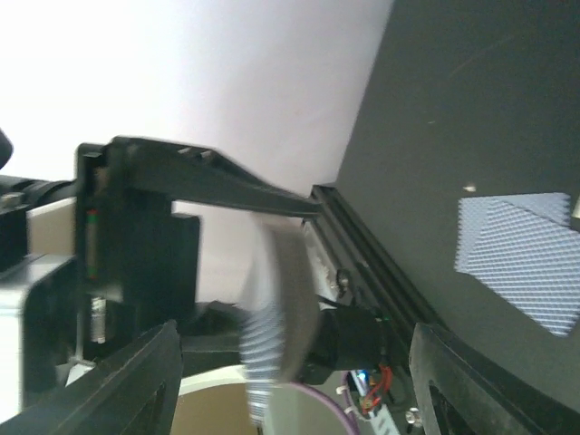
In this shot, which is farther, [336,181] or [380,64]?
[336,181]

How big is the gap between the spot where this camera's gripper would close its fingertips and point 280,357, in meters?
0.03

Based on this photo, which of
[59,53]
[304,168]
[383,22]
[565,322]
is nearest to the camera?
[565,322]

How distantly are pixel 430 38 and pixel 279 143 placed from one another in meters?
0.28

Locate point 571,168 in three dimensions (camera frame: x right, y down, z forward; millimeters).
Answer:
(177, -31, 217)

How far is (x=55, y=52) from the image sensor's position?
1.490 feet

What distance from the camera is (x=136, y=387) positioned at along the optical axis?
2.75 inches

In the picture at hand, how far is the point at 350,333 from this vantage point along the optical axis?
0.34 meters

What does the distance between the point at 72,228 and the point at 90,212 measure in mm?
13

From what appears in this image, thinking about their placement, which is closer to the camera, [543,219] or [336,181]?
[543,219]

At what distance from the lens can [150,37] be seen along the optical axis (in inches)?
18.42

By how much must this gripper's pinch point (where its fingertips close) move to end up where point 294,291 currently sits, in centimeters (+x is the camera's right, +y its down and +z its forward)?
(0.0, -0.8, 2.6)

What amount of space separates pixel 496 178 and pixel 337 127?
1.132 ft

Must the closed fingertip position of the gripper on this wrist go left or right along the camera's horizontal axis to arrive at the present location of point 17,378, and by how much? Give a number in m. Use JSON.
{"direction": "left", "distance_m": 0.075}

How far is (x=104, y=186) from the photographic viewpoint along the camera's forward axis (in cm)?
14.6

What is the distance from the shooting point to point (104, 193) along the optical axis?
0.14 meters

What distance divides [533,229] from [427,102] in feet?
0.58

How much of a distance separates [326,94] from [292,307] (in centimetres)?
49.2

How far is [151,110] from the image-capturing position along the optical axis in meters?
0.52

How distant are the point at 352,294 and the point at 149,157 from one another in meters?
0.36

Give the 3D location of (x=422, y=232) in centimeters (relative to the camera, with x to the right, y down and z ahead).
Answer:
(13.4, 1.4, 34.7)

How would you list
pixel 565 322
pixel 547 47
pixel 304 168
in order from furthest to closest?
pixel 304 168, pixel 547 47, pixel 565 322

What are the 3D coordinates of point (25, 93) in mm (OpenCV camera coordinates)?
(-351, -168, 472)

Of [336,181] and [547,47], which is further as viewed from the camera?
[336,181]

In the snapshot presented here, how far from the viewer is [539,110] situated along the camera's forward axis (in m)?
0.24

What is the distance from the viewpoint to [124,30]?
0.46 metres

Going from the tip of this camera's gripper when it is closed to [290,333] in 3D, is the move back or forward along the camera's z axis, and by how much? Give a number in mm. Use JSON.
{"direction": "forward", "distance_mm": 25}
